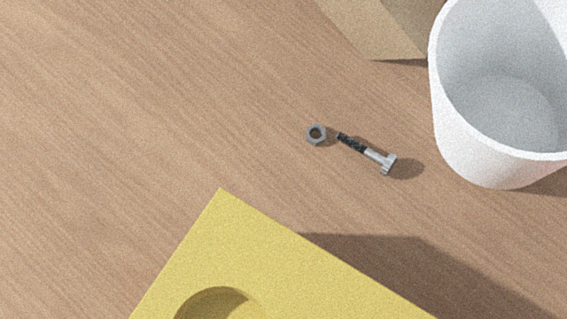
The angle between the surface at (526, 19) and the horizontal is 79 degrees.
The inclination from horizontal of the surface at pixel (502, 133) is 0 degrees.
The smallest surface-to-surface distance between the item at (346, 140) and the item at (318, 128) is 0.005 meters.
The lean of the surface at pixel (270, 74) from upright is 90 degrees.
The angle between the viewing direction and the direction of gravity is 21 degrees.
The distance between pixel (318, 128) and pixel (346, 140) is 0.016 meters.
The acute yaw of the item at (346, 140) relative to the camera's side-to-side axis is 33 degrees.
